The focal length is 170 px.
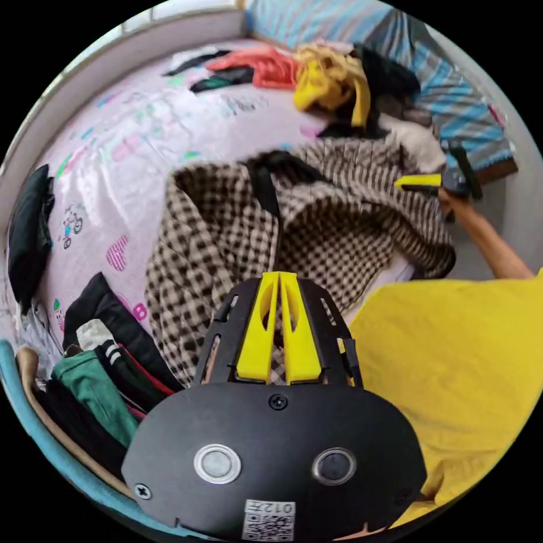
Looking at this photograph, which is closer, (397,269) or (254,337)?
(254,337)

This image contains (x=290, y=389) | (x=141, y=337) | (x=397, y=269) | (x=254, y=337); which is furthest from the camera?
(x=397, y=269)

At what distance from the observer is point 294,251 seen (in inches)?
13.81

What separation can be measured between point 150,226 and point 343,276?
0.480m

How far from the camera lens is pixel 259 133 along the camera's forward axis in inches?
15.66

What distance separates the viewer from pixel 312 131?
0.428 metres

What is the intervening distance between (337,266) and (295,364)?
13.46 inches

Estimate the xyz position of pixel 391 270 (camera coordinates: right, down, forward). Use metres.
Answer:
(0.368, -0.005, 0.425)

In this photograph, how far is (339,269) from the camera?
37.1 cm

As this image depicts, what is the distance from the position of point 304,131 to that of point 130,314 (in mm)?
727

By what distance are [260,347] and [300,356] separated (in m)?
0.019

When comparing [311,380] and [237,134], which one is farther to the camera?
[237,134]

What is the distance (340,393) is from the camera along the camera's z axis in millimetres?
46

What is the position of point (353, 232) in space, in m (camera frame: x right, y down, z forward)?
(0.206, -0.100, 0.378)

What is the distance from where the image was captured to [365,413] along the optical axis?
38 millimetres

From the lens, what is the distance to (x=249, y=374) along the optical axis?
60 millimetres

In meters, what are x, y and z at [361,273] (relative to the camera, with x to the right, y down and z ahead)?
(0.228, 0.005, 0.382)

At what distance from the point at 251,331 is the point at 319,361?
0.117ft

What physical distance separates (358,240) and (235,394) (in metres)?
0.424

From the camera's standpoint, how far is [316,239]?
1.175ft

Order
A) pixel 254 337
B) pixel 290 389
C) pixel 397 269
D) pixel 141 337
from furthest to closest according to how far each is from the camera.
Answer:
pixel 397 269 → pixel 141 337 → pixel 254 337 → pixel 290 389

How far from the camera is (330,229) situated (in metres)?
0.364

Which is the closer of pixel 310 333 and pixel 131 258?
pixel 310 333
